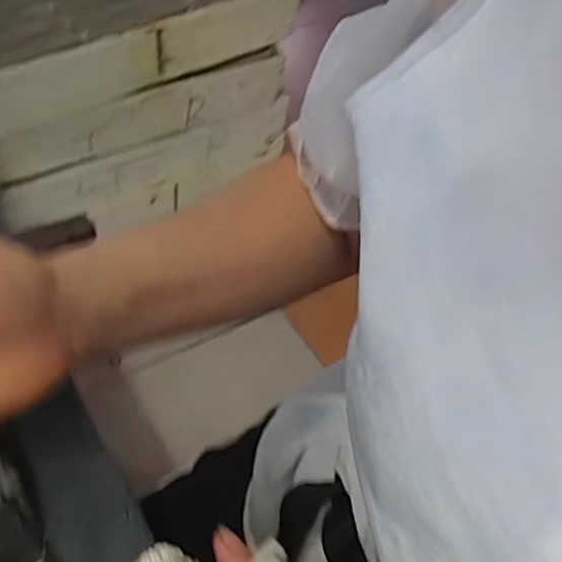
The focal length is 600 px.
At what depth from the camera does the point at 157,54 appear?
0.809m

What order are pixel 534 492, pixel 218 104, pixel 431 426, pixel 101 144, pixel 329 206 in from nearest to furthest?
pixel 534 492, pixel 431 426, pixel 329 206, pixel 101 144, pixel 218 104

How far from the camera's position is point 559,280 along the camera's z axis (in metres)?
0.187

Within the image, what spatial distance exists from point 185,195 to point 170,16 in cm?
29.8

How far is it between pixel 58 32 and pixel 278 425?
62.7 cm

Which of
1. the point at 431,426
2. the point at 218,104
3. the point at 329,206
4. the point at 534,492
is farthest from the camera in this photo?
the point at 218,104

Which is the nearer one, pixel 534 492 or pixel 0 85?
pixel 534 492

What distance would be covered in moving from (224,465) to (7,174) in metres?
0.560

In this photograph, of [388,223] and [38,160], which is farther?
[38,160]

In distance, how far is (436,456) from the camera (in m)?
0.198

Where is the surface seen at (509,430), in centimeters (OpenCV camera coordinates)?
(6.6, 4.4, 18.3)

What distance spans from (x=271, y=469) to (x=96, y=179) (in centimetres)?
62.5

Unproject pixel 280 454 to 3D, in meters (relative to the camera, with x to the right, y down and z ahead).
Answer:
(-0.001, 0.113, 0.387)

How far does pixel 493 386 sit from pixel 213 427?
1.052ft

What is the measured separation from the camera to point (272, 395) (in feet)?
1.586

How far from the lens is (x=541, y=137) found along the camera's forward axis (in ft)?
0.654

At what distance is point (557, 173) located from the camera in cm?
19.4

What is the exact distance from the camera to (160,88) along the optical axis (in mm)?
849

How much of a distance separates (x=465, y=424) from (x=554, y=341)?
0.116 feet

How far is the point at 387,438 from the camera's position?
216mm

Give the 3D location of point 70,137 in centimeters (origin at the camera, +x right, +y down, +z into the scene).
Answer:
(-29.1, -19.7, 80.2)

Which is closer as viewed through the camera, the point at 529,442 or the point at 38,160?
the point at 529,442

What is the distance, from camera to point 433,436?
19.9 centimetres
